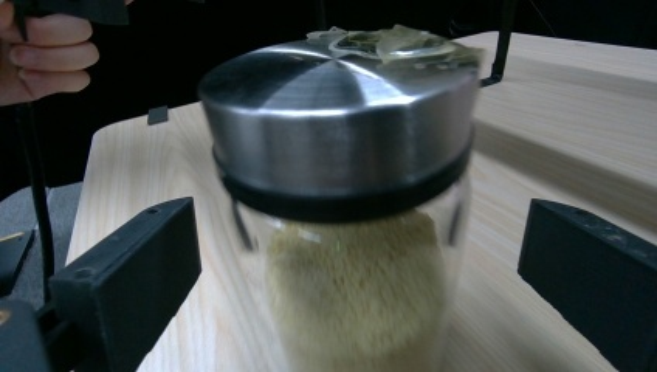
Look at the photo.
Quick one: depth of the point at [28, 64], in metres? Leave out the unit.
0.258
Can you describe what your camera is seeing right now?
A clear jar of pale yellowish granules with a shiny metal lid stands on a light wood-grain table between two dark gripper jaws, with part of a person's hand at the upper left.
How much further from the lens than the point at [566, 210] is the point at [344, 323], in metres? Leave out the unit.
0.040
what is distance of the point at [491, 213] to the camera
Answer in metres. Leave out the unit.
0.263
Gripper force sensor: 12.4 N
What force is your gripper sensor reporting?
12.4 N
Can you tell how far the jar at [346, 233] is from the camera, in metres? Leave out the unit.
0.099
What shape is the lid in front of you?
It is round, like a short cylinder.
